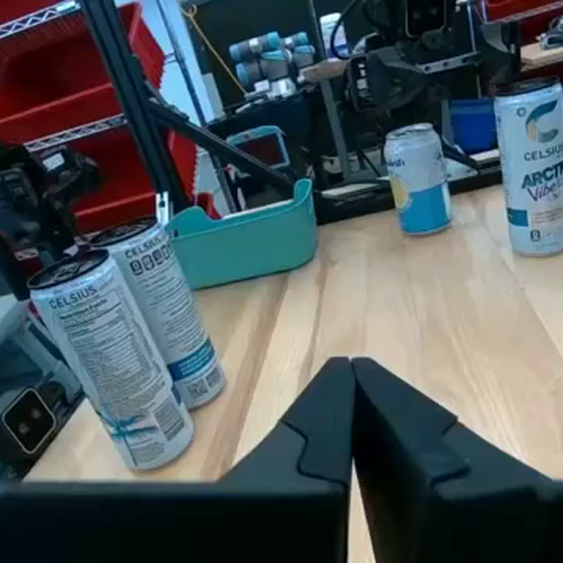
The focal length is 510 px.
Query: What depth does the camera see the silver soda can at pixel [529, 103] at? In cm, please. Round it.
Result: 43
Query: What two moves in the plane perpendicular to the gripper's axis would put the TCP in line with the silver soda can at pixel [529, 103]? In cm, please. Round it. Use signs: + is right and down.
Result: [+18, -5]
